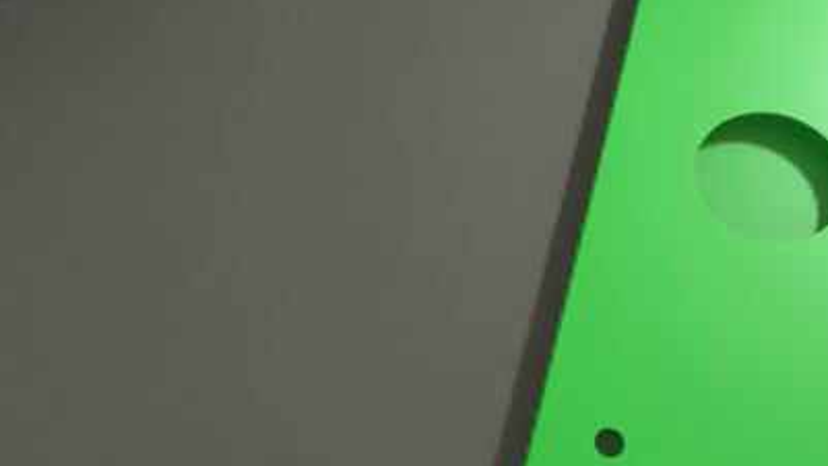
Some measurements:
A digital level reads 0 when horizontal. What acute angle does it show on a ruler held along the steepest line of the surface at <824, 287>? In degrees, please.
0 deg
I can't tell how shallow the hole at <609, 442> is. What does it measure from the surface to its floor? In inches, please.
0.2 in
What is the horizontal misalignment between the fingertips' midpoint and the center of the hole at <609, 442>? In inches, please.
1.7 in
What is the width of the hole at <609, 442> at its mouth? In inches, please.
0.2 in
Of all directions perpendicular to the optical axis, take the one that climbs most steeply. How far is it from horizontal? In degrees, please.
24 deg
